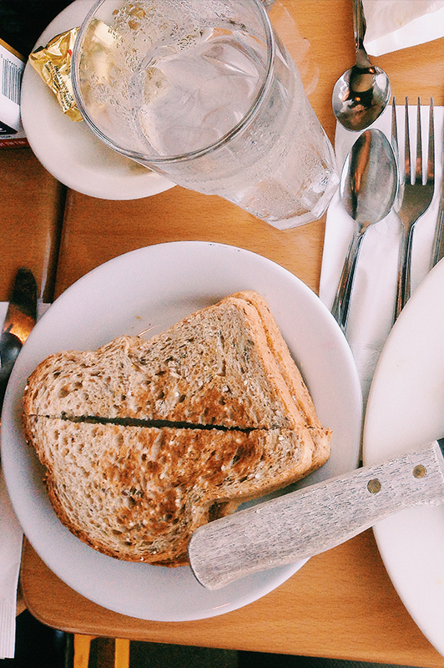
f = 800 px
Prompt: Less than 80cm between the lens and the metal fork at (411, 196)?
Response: yes

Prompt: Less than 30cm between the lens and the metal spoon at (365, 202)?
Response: no

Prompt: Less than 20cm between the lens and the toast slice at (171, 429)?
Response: no

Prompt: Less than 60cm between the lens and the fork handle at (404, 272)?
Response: yes

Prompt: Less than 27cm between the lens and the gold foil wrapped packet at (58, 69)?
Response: no

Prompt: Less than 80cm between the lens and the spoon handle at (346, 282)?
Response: yes

